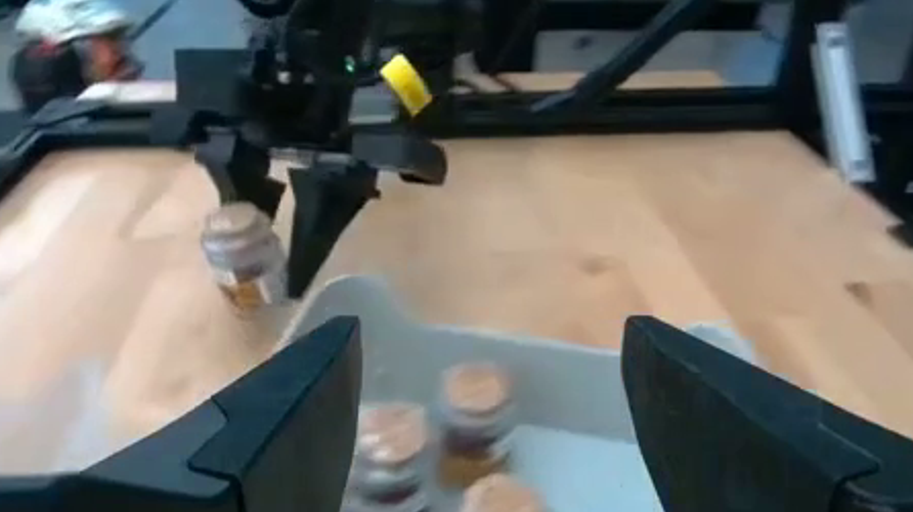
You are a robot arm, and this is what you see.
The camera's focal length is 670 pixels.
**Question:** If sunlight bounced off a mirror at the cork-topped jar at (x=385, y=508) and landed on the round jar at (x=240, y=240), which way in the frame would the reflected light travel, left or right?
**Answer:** left

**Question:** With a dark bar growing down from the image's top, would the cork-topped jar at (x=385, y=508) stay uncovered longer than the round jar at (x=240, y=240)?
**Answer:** yes

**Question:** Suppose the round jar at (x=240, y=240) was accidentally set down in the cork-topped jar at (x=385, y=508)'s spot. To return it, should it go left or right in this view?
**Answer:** left

